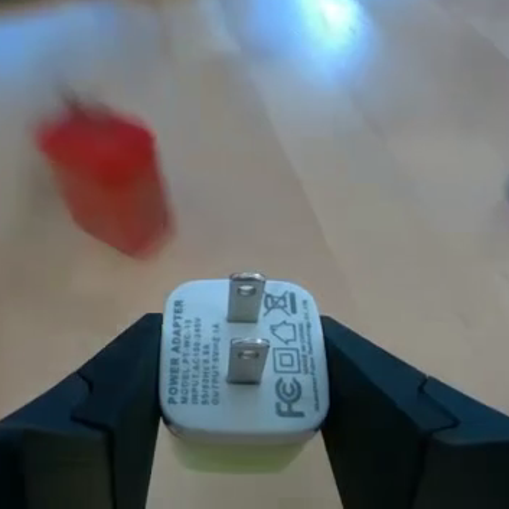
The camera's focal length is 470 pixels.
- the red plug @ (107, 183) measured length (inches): 2.8
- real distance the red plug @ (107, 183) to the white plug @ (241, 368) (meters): 0.106
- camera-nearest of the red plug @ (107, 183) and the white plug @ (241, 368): white plug
